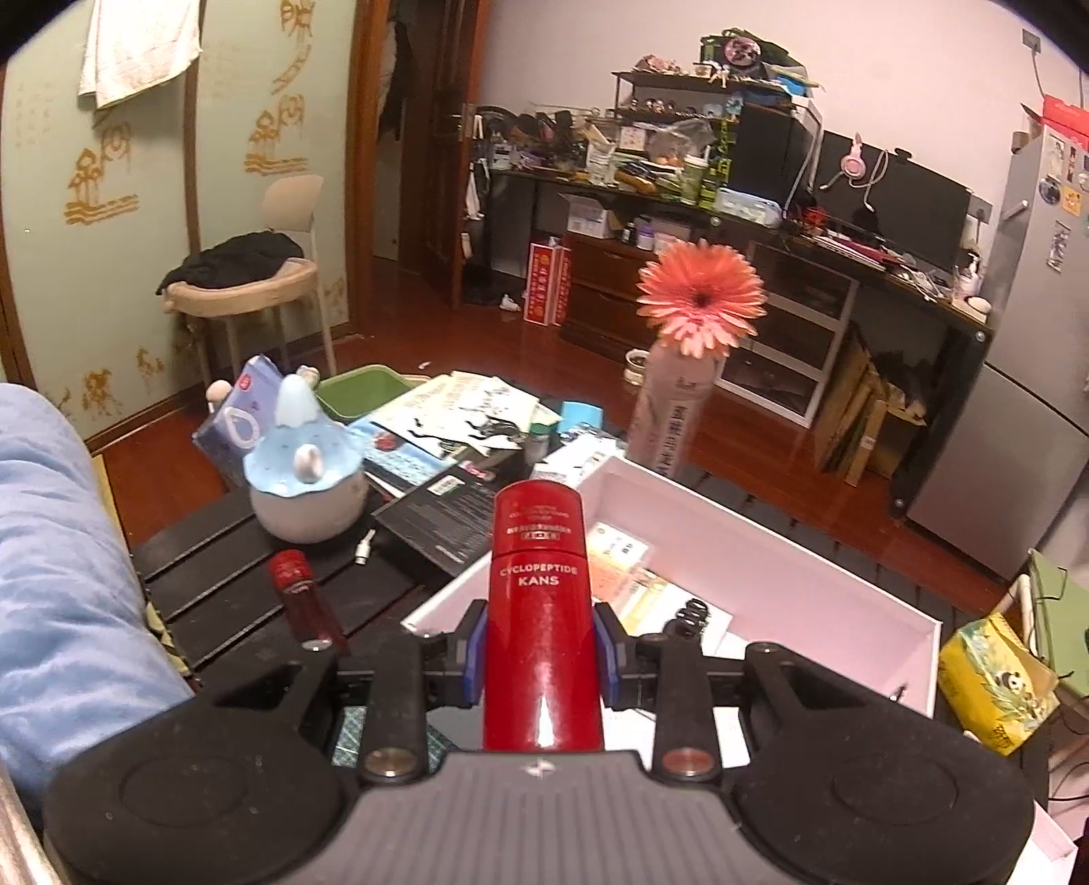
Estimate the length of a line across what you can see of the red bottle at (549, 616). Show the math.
Actual span ≈ 2.8 cm
Edges: (486, 616), (593, 616)
Apparent span = 593 − 486 = 107 px
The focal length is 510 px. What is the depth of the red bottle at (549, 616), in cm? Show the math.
Depth = focal length × actual span ÷ apparent span = 510 × 2.8 ÷ 107 = 13.3 cm
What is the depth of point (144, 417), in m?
1.325
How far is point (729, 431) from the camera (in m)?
1.690
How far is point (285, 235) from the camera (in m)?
1.228
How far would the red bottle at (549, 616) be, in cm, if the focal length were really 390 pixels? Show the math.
Depth = focal length × actual span ÷ apparent span = 390 × 2.8 ÷ 107 = 10.2 cm
